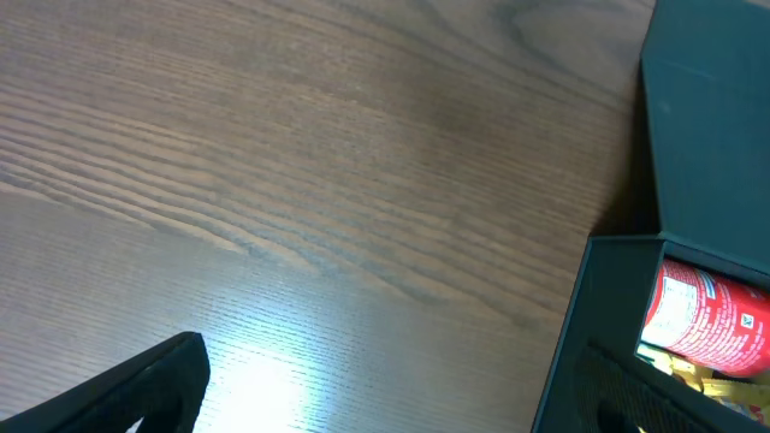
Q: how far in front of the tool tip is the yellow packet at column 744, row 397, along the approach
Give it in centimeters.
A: 12.6 cm
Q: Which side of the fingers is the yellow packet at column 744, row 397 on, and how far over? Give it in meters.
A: right 0.261 m
